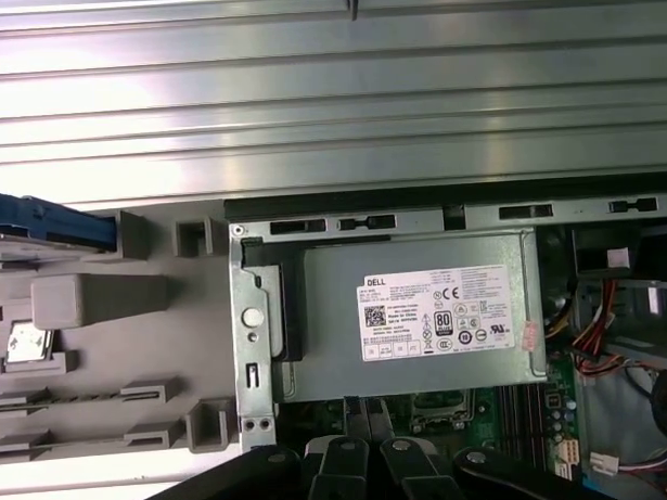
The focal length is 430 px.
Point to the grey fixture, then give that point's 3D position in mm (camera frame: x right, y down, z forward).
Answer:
[111, 345], at (-189, 81, 363)

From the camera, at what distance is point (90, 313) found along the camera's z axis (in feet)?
0.776

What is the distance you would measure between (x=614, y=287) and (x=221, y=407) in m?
0.321

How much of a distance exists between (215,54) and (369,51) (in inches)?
5.44

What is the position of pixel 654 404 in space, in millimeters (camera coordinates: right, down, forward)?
(244, 117, 319)

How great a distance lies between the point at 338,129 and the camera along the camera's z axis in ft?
1.252

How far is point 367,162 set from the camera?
38.0cm

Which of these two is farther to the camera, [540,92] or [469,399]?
[540,92]

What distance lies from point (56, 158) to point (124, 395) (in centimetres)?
21.5

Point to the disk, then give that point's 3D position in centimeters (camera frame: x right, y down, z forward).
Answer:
(53, 222), at (-17.1, -1.7, 26.1)

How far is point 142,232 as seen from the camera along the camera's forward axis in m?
0.362

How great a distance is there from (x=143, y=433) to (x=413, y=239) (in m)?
0.274

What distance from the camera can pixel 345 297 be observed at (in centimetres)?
21.6

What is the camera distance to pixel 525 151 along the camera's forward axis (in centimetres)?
38.2

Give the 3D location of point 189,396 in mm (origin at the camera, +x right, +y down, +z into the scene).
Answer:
(-122, 124, 362)

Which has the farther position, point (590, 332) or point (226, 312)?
point (226, 312)

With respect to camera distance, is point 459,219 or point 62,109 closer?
point 459,219

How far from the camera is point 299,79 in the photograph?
0.384m

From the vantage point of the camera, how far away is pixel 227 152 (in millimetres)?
380
